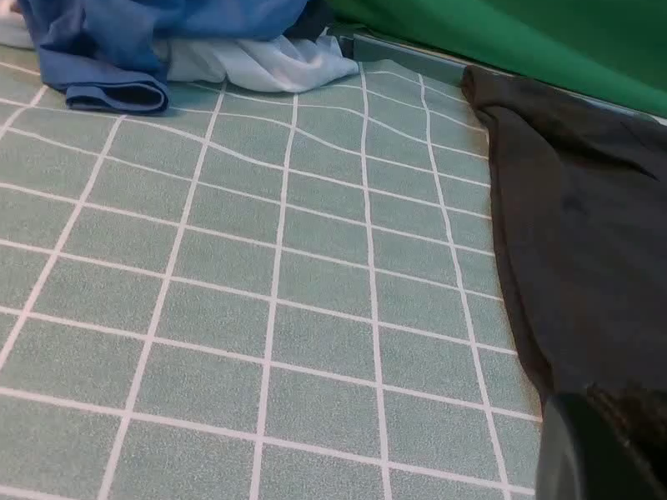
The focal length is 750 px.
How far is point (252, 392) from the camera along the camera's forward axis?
30.1cm

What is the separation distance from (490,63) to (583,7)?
0.280 feet

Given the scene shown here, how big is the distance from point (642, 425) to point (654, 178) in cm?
50.3

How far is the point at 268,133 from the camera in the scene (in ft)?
1.553

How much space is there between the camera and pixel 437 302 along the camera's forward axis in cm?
37.9

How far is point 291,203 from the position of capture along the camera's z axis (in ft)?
1.371

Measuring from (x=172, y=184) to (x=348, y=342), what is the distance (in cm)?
13.8

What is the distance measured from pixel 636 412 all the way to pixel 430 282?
28.7cm

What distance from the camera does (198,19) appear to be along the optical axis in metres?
0.459

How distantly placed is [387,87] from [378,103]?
0.035 meters

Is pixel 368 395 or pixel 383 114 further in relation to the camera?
pixel 383 114

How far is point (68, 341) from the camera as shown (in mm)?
299

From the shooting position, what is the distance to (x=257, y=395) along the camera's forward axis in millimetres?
300

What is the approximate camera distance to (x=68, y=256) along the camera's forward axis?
338mm

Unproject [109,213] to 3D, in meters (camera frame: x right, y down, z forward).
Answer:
(-0.110, -0.018, 0.369)

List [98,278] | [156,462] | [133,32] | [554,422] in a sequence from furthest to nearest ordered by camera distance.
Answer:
[133,32] > [98,278] > [156,462] > [554,422]

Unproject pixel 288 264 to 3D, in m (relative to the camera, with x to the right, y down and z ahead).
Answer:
(-0.023, 0.007, 0.374)

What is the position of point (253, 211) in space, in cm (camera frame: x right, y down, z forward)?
(-4.3, -2.1, 40.3)

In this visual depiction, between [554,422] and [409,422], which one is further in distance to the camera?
[409,422]

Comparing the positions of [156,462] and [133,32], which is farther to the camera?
[133,32]

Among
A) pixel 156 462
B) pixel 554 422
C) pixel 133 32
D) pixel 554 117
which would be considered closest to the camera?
pixel 554 422

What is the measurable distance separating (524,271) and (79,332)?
0.236 m

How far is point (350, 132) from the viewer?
50.4 cm
